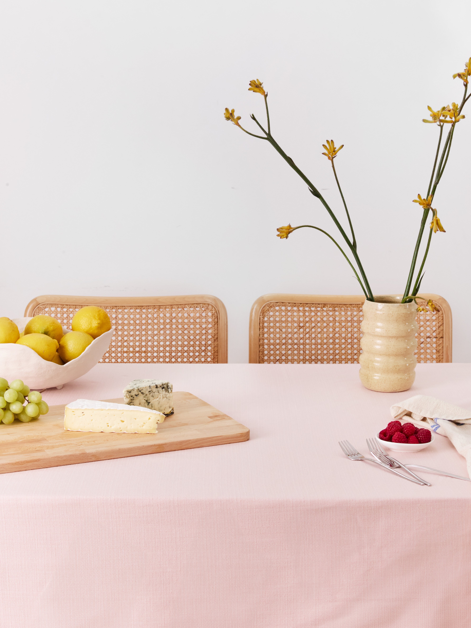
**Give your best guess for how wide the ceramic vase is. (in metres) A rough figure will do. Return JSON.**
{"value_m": 0.1}

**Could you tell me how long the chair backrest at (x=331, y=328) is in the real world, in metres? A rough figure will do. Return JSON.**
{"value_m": 0.4}

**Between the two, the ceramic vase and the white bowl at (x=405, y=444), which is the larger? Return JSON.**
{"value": "ceramic vase"}

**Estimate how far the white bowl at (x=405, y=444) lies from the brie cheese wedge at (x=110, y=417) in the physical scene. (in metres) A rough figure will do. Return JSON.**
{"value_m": 0.4}

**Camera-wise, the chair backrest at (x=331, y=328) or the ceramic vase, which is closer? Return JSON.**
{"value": "ceramic vase"}

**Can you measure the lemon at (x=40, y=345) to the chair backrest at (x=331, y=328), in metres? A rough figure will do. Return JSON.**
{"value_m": 0.8}

